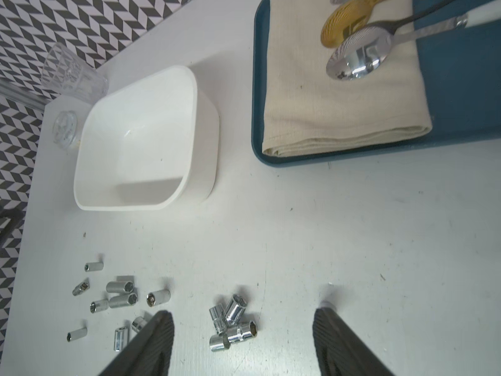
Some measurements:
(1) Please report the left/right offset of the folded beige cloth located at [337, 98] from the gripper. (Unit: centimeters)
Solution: 10 cm right to line up with the folded beige cloth located at [337, 98].
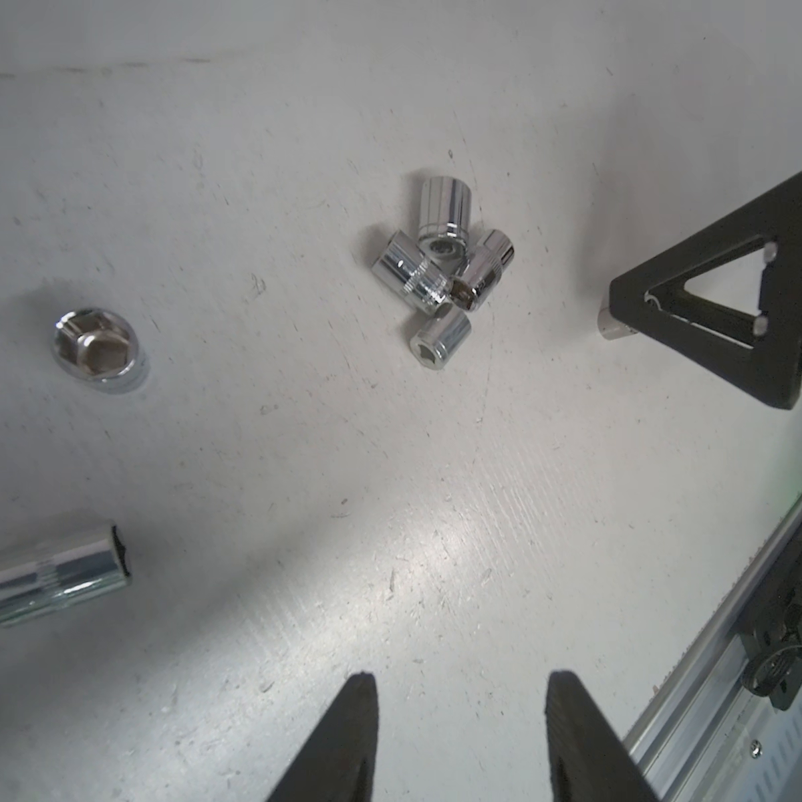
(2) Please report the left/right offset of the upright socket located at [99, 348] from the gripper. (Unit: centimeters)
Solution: 7 cm left to line up with the upright socket located at [99, 348].
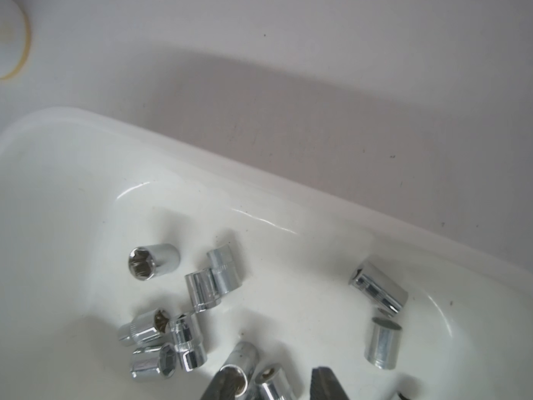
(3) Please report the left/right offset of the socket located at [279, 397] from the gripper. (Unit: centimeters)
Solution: 1 cm right to line up with the socket located at [279, 397].
